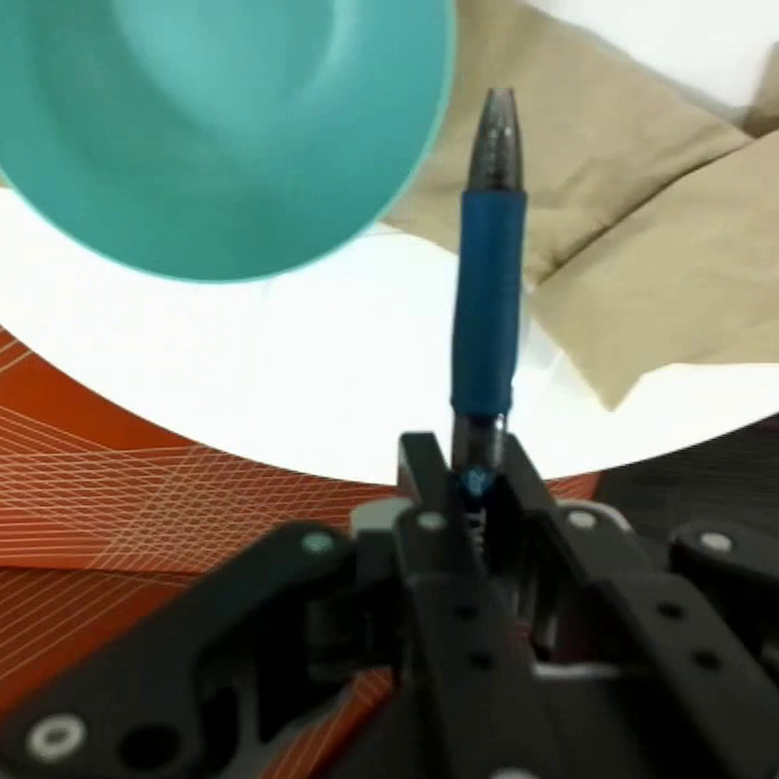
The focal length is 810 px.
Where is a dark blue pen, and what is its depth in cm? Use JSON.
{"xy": [496, 199], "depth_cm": 13.6}
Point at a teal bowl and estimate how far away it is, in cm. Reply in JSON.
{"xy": [208, 128], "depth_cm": 34.4}
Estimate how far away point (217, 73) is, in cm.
33.3
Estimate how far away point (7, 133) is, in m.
0.290
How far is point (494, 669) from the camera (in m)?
0.087
